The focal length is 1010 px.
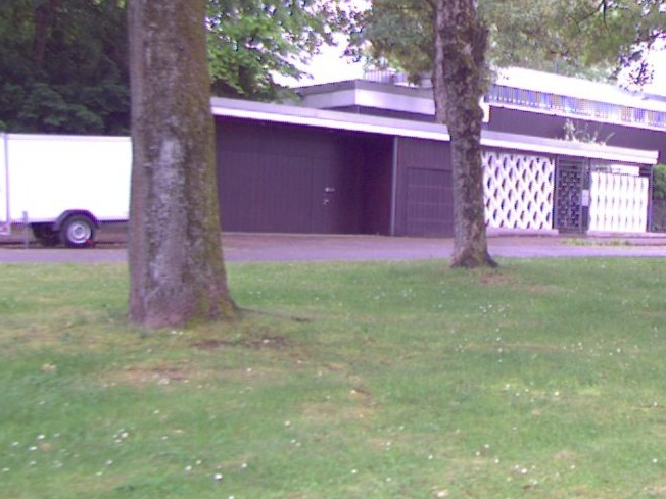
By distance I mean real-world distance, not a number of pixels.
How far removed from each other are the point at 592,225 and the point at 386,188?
865 centimetres

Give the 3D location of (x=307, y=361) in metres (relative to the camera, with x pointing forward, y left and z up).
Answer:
(7.39, 0.15, -0.77)

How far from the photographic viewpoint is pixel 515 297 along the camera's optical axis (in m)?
11.8

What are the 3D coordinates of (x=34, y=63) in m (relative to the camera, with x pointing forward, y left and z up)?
(26.48, 7.03, 4.36)

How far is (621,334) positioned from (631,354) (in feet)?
3.46

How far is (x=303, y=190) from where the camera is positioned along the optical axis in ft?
101

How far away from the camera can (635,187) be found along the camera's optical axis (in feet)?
118

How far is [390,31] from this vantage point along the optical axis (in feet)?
115

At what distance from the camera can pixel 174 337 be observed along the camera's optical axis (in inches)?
307

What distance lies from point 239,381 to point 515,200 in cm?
2696

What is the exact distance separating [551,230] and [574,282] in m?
20.9

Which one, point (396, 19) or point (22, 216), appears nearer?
point (22, 216)

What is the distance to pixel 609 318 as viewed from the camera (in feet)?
32.9

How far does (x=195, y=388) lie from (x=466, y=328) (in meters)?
3.45

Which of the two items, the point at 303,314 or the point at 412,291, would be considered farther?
the point at 412,291

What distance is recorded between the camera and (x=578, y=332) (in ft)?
30.9

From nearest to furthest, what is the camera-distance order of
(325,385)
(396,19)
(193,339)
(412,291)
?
(325,385) < (193,339) < (412,291) < (396,19)

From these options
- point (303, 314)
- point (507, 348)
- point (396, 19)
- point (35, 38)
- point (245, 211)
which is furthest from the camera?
point (396, 19)

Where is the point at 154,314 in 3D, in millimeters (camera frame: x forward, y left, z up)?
(8063, 1290, -470)

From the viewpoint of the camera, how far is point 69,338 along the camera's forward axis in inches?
306

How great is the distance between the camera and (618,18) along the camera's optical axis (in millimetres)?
16438

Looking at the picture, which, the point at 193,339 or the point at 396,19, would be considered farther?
the point at 396,19

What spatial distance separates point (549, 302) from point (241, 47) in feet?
87.7
